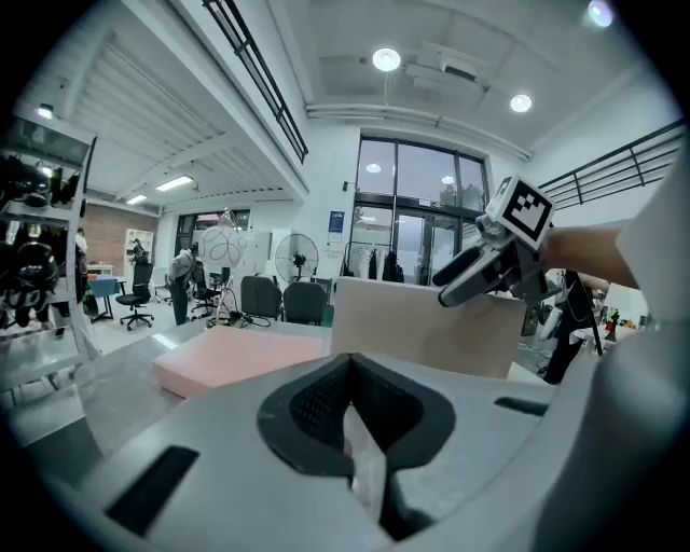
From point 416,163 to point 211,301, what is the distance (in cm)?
607.8

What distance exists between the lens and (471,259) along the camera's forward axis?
0.722 ft

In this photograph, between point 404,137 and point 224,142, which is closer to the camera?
point 224,142

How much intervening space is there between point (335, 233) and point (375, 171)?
1.87 meters

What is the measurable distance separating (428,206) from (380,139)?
2191 millimetres

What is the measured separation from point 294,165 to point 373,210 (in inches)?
76.14

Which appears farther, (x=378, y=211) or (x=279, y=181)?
(x=378, y=211)

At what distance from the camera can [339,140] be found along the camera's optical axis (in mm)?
3294

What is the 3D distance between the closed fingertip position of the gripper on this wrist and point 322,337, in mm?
497

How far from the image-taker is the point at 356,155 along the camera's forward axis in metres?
3.30

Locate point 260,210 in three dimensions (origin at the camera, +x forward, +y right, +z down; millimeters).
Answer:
(3453, -2036, -1478)

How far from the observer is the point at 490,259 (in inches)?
5.87

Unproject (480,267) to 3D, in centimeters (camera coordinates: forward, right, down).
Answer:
(15.4, 15.1, -0.6)

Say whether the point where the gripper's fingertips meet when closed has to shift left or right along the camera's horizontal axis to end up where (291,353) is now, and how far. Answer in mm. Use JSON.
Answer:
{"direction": "left", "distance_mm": 132}

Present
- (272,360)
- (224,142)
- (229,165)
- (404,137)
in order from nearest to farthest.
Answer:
(272,360), (224,142), (229,165), (404,137)

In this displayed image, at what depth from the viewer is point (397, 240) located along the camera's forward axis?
11.633 ft

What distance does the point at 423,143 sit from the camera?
3.41 m

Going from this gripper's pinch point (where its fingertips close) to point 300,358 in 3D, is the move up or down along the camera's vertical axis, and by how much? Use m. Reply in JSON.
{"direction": "down", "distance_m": 0.131}

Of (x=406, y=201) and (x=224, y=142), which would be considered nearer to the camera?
(x=224, y=142)

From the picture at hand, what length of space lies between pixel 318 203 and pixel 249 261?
6.292 feet

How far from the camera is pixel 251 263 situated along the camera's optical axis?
3064 millimetres

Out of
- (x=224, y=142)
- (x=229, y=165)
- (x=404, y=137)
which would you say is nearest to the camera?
(x=224, y=142)

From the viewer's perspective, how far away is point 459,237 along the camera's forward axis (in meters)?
3.42

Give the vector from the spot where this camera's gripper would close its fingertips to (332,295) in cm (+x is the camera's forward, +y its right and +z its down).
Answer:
(329.9, -30.4, 42.8)

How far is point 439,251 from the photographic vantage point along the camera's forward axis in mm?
3501

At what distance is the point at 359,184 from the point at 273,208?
208.6 centimetres

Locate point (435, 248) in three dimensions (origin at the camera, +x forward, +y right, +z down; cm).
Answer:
(350.7, 205.9, -57.7)
